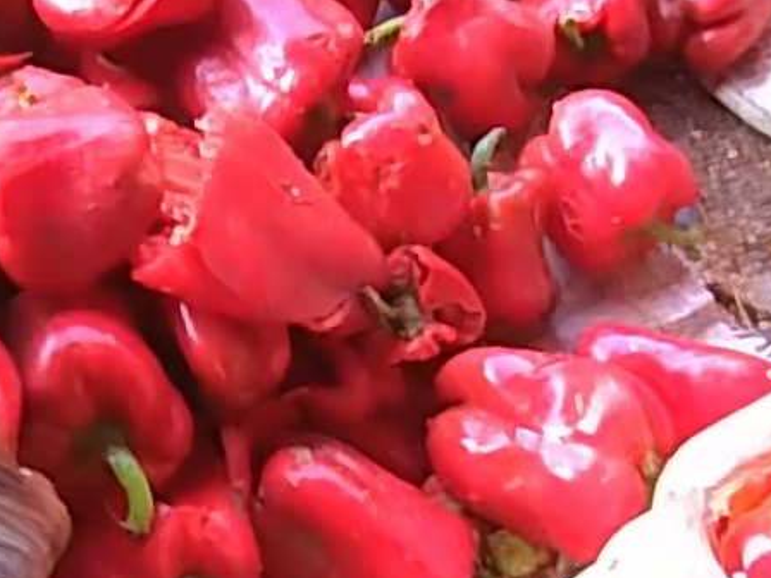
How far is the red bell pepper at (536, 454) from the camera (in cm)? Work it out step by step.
Endpoints: (435, 384), (650, 491)
Actual span ≈ 12.5 cm
Span in pixels = sqrt((650 - 435)^2 + (491 - 384)^2) = 240 px
Focal length ≈ 1070 px
Depth = focal length * actual span / span in pixels = 1070 * 12.5 / 240 = 55.7 cm
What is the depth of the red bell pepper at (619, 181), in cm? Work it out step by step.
Endpoints: (554, 102), (673, 224)
Actual span ≈ 10.6 cm
Span in pixels = sqrt((673 - 554)^2 + (224 - 102)^2) = 170 px
Depth = focal length * actual span / span in pixels = 1070 * 10.6 / 170 = 66.7 cm
